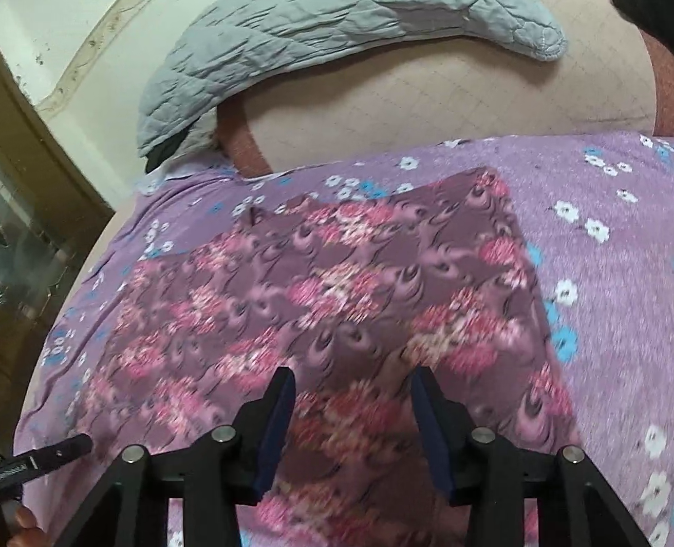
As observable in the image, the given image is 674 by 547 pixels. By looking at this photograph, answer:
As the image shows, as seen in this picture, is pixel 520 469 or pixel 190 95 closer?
pixel 520 469

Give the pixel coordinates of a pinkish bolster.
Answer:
(432, 99)

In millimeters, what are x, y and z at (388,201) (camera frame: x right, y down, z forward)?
(46, -66, 280)

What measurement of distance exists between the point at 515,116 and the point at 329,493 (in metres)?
0.44

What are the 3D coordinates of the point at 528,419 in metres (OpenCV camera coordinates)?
(0.100, 0.075, 0.130)

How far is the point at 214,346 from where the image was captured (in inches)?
10.23

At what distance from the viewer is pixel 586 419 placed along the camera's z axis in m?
0.13

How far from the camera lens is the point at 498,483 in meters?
0.06

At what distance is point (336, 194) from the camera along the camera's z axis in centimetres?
36.8

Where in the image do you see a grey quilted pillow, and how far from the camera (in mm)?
[334, 27], 276 mm

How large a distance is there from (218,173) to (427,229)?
44.5 cm

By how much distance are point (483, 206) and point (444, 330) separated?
0.360ft

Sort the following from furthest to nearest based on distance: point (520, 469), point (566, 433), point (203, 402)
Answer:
point (203, 402), point (566, 433), point (520, 469)

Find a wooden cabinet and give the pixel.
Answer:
(5,212)

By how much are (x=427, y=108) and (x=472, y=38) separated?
117 mm

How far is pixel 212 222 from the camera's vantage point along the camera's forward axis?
1.497 ft

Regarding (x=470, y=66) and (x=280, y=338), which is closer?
(x=280, y=338)

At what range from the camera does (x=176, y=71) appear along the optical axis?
13.93 inches

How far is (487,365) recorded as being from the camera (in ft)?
0.50

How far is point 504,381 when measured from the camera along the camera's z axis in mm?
143
